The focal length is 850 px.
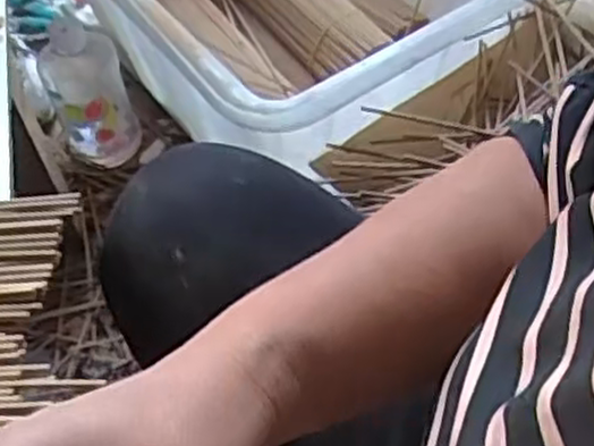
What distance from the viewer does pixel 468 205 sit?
33.0 centimetres

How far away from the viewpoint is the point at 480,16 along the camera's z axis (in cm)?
75.5

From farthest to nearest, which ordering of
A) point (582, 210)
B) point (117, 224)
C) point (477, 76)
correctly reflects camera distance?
1. point (477, 76)
2. point (117, 224)
3. point (582, 210)

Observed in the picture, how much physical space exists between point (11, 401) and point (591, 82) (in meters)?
0.31

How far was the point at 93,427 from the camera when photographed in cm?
23.4

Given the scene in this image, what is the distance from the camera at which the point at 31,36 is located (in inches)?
46.58

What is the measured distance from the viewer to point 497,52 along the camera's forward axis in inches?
33.49

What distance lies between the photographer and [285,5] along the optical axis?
104.4cm

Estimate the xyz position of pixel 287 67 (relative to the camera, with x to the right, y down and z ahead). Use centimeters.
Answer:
(-1.2, -19.2, 105.4)

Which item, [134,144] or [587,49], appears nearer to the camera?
[587,49]

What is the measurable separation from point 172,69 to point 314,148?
149mm

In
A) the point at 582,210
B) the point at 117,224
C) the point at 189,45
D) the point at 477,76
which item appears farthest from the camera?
the point at 477,76

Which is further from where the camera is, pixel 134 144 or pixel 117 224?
pixel 134 144

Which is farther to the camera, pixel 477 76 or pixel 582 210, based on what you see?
pixel 477 76

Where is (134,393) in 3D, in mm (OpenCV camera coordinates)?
(-47, 49, 247)

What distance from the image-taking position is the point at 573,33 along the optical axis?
2.675 feet

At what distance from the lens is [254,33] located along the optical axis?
3.535 ft

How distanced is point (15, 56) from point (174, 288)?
0.74 metres

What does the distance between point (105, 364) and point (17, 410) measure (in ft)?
1.65

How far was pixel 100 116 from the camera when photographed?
1020 millimetres

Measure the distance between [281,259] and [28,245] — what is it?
0.14m

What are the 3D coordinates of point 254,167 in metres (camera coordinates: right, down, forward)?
(-0.025, -0.033, 0.504)

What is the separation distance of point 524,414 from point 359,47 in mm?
798
